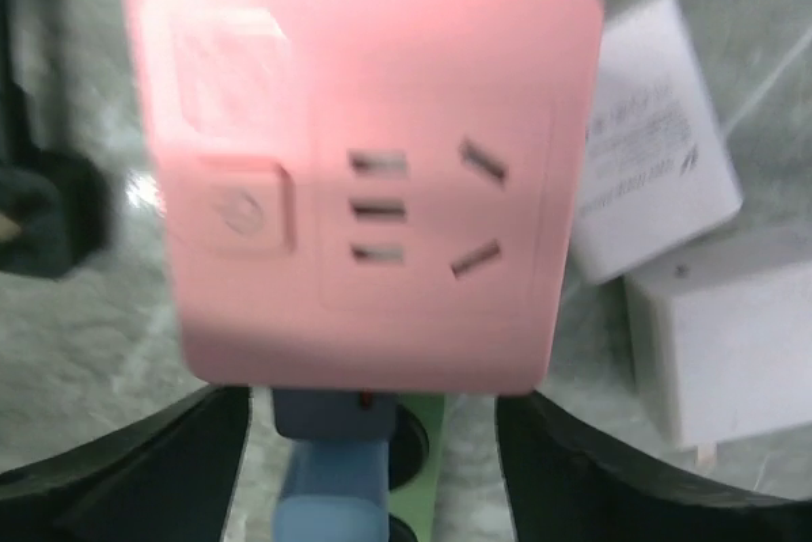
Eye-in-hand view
[request] With y measured downward from the top of the image, whose center has the higher y number, the green power strip at pixel (413,501) or the black plug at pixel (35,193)?
[reply] The green power strip.
[request] Is pulling the black plug to the right in the photo a way to move it away from the green power strip at pixel (413,501)?
[reply] No.
[request] To list the white power strip at pixel (721,311) ahead of the black plug when naming things across the image from one edge to the other, which edge, right or left, do you begin at?
[reply] Right.
[request] Should a hand pushing the white power strip at pixel (721,311) toward the gripper rest on its left side, camera's view?
[reply] No.
